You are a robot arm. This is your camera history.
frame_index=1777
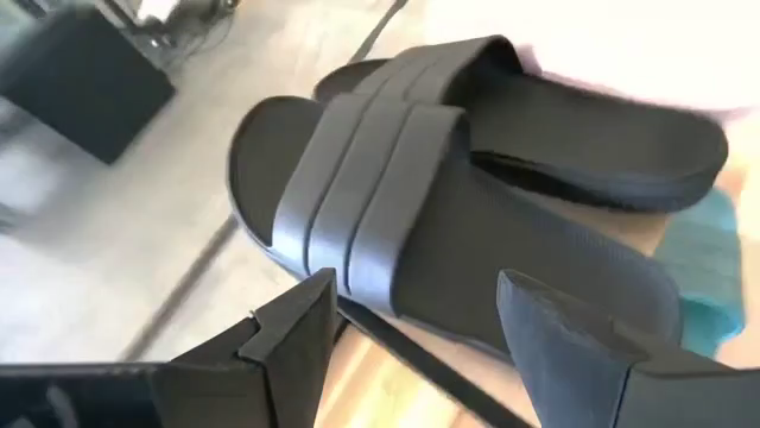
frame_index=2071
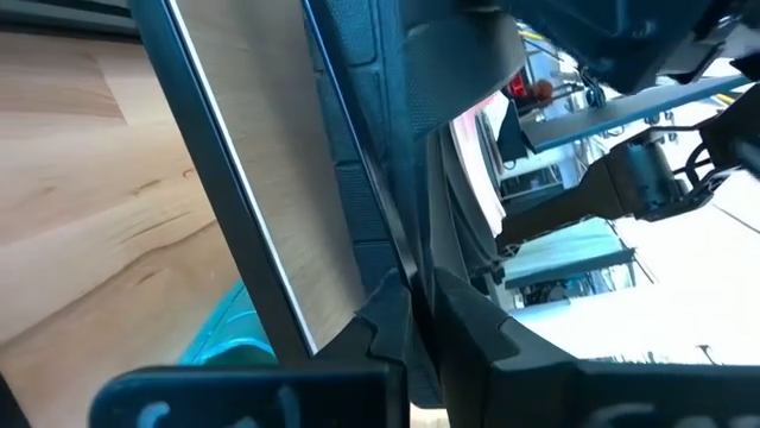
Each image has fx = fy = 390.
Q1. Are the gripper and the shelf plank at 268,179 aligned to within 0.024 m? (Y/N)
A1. N

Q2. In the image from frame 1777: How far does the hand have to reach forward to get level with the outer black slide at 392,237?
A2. 0.085 m

